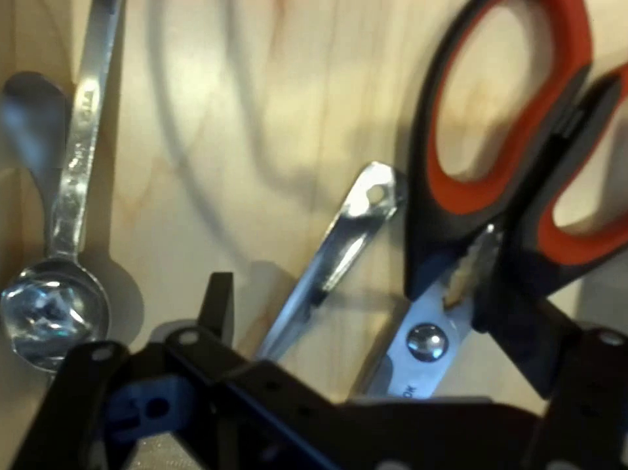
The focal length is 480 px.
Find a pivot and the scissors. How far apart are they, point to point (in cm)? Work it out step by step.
Pivot: pixel (427, 343), depth ≈ 18.5 cm
Scissors: pixel (457, 226), depth ≈ 16.0 cm
Gap across the image ≈ 4.4 cm
Depth gap = 18.5 - 16.0 = 2.5 cm
Total distance = √(gap across the image² + depth gap²) = √(4.4² + 2.5²) = 5.1 cm
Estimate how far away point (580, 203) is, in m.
0.171
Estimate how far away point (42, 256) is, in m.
0.200
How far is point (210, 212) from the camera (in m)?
0.188
